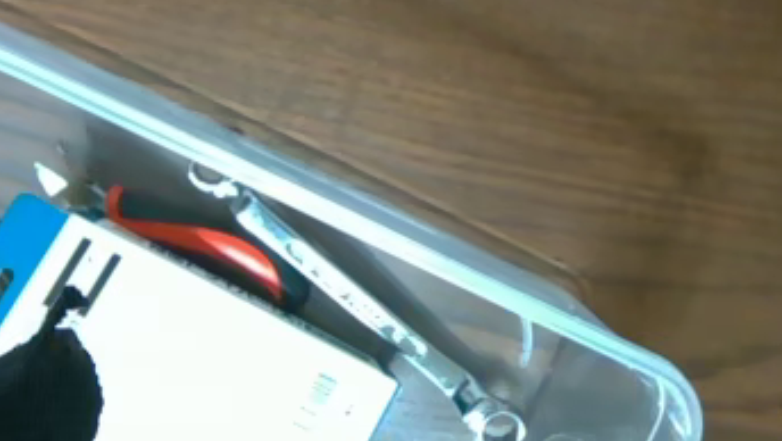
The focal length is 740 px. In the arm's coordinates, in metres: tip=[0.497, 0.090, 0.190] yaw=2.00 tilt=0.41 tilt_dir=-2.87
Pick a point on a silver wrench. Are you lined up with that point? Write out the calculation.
Silver wrench: at (498, 426)
Where the gripper would land: (418, 244)
Gap right in the image ≈ 0.037 m
Gap up in the image ≈ -0.095 m
Image right, in the arm's axes = (cos(yaw), sin(yaw)) = (cos(2.00), sin(2.00)) = (-0.416, 0.909)
Image up, in the arm's axes = (-sin(yaw), cos(yaw)) = (-0.909, -0.416)
Move = gap right · image right + gap up · image up = 0.037 · (-0.416, 0.909) + (-0.095) · (-0.909, -0.416) = (0.071, 0.073) m
New position = tip + move = (0.497, 0.090) + (0.071, 0.073) = (0.568, 0.163) m
Distance to move = √(0.071² + 0.073²) = 0.102 m
Lined up (within 0.02 m)? 0.102 ≥ 0.02, so no
